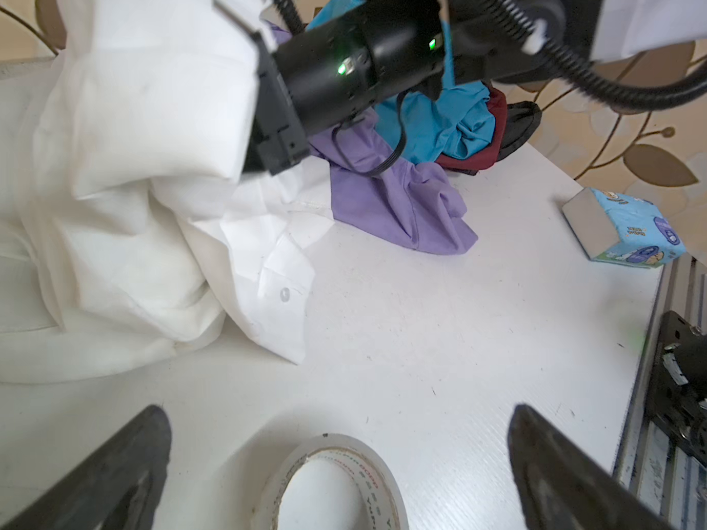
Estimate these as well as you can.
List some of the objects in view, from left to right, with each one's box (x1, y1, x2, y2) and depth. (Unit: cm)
- purple cloth: [309, 109, 477, 254], 42.4 cm
- dark red cloth: [436, 88, 508, 171], 54.0 cm
- blue tissue pack: [562, 188, 686, 268], 47.8 cm

